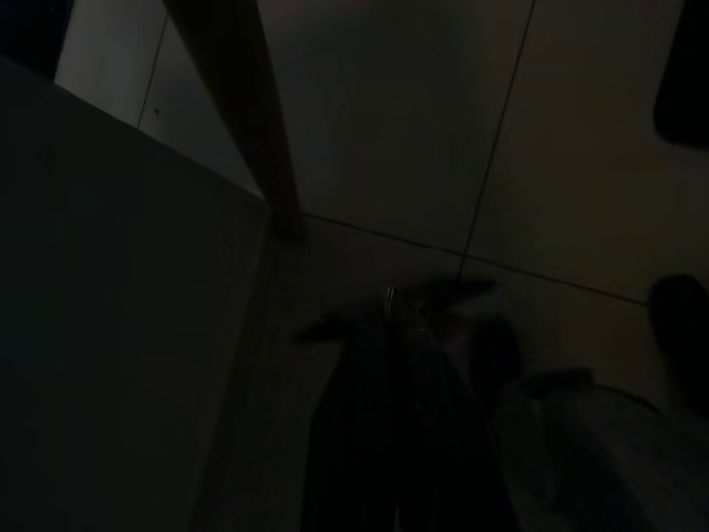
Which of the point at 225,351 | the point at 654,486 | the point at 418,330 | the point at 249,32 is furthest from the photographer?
the point at 225,351

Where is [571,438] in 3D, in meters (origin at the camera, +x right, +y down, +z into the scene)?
(0.129, 0.100, 0.256)

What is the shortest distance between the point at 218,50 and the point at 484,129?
19.33 inches

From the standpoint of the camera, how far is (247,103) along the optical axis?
31.4 centimetres

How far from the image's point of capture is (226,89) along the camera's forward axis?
294 mm

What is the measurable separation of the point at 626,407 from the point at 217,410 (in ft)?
1.805

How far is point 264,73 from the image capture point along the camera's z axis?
0.981ft

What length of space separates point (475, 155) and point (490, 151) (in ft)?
0.072

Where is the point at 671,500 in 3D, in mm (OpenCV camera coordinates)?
(137, 99, 185)

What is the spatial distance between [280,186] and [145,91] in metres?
0.458

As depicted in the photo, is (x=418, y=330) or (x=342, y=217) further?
(x=342, y=217)

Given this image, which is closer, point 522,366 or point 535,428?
point 535,428

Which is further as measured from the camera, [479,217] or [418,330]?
[479,217]

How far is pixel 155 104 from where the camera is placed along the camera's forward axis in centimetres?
75.1

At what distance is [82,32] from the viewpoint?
785mm

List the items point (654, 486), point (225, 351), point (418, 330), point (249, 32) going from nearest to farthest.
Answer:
point (418, 330) < point (654, 486) < point (249, 32) < point (225, 351)

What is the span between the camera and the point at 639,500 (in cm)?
19.1

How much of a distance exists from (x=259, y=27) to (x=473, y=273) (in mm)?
468

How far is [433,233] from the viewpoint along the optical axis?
0.655 meters

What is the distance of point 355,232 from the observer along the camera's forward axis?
675 millimetres

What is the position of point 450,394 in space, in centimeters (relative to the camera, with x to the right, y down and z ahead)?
(1.6, 2.1, 7.3)

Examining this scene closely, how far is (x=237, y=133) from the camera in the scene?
35.1 cm

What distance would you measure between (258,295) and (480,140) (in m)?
0.414
